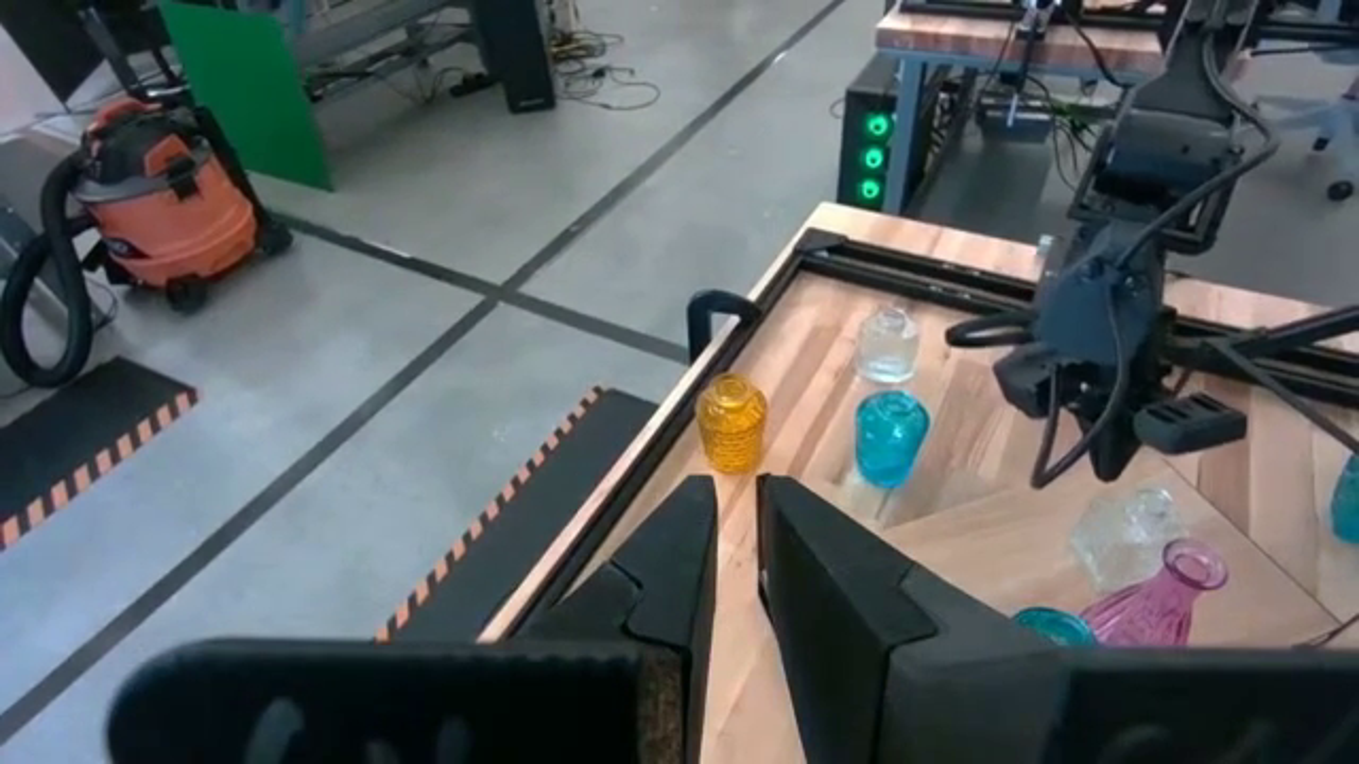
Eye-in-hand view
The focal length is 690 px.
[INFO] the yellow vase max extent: 0.11 m.
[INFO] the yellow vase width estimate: 0.06 m.
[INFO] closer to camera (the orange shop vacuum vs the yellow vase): The yellow vase.
